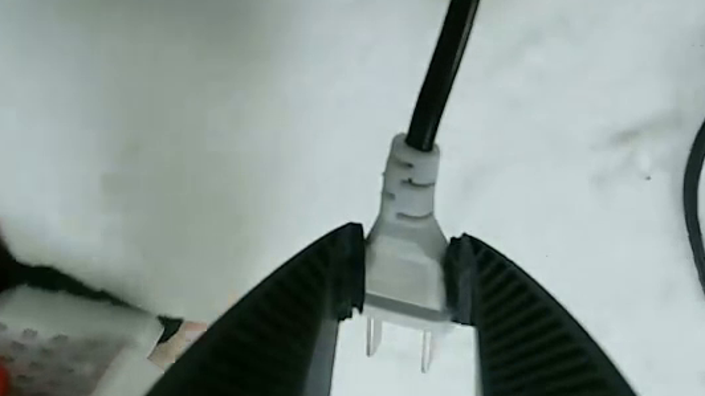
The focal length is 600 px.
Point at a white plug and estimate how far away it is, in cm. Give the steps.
Position in the image: (406, 245)
Edge pixels: (367, 252), (444, 252)
Size in pixels = 444 - 367 = 77 px
Real size ≈ 1.6 cm
Depth = focal length * real size / size in pixels = 600 * 1.6 / 77 = 12.5 cm
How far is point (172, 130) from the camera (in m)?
0.188
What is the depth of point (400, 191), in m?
0.121
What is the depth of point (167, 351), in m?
0.228
